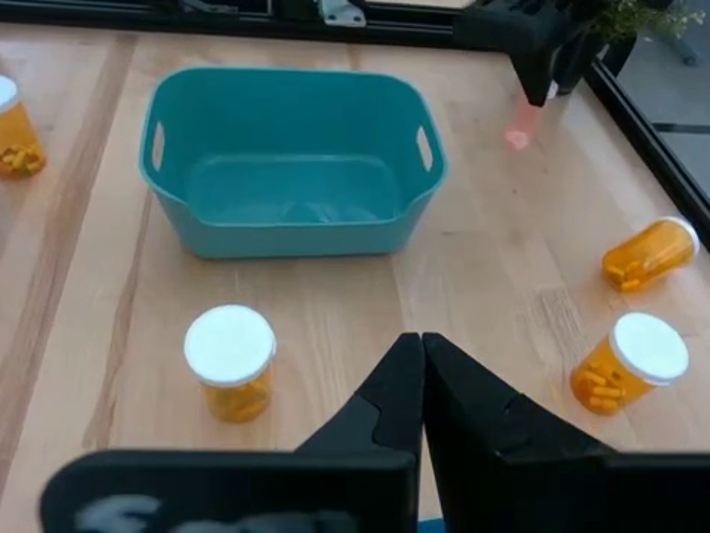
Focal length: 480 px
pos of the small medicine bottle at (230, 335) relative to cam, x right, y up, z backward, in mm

(-74, -35, -248)

